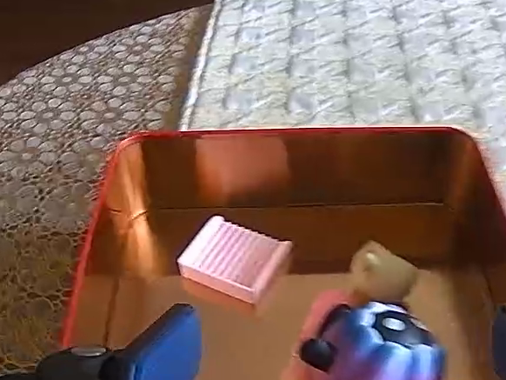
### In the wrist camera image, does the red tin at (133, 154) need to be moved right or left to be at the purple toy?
right

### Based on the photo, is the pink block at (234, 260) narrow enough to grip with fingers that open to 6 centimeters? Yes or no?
yes

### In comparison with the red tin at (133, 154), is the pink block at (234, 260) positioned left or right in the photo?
right

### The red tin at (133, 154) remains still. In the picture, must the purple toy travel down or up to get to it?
up

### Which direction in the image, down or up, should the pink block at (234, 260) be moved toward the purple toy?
down

